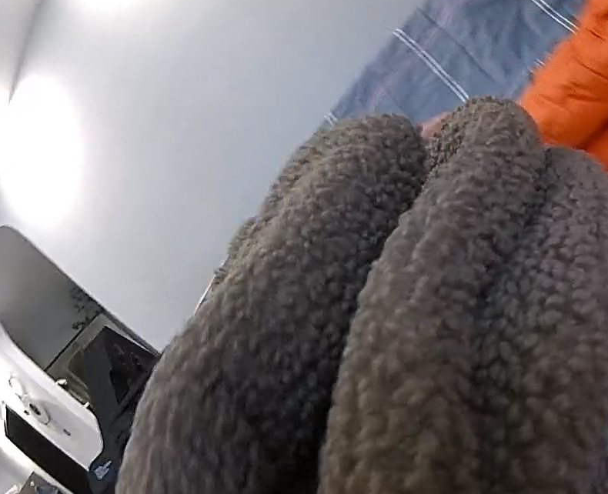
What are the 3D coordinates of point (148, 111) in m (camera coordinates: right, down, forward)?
(-0.626, -0.532, 1.729)

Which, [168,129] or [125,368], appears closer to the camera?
[125,368]

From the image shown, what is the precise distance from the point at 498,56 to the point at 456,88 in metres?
0.134

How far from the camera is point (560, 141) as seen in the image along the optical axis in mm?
323

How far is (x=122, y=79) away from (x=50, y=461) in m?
3.302

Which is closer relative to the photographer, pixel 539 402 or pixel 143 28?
pixel 539 402

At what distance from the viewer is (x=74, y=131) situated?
188.2cm

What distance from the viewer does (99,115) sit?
180.7cm

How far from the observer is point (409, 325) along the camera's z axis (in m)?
0.084

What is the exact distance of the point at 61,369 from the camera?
148.61 inches

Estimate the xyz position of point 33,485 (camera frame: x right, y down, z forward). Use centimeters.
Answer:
(-265.2, 196.0, 342.2)

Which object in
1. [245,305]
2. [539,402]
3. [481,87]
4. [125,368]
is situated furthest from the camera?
[481,87]

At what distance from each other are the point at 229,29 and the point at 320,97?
419 mm

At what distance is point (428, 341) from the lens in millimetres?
82

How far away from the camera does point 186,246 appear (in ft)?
6.361

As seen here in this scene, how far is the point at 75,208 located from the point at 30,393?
1.911 metres

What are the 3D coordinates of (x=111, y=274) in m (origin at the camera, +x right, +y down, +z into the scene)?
(-0.967, 0.100, 2.209)

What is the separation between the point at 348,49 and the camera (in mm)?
1376

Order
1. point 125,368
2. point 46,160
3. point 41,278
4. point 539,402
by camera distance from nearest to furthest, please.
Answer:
point 539,402
point 125,368
point 46,160
point 41,278

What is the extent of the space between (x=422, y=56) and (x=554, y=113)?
36.78 inches

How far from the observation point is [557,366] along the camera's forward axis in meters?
0.079

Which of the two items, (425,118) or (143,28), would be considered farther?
(143,28)

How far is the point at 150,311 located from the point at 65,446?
210.6cm
